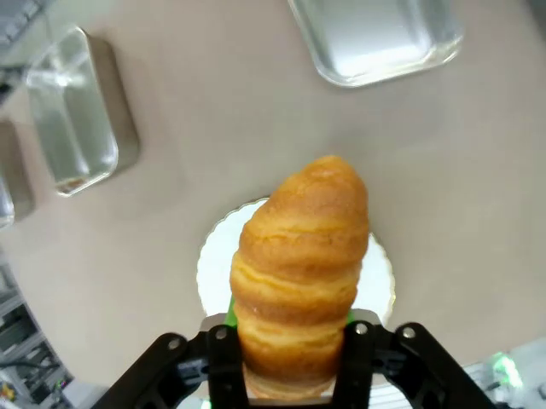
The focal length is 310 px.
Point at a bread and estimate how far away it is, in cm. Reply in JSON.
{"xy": [296, 263], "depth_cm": 9.5}
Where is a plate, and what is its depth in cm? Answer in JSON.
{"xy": [376, 285], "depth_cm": 30.8}
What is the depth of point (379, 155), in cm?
28.2
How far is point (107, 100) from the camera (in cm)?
28.0
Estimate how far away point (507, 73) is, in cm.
22.6
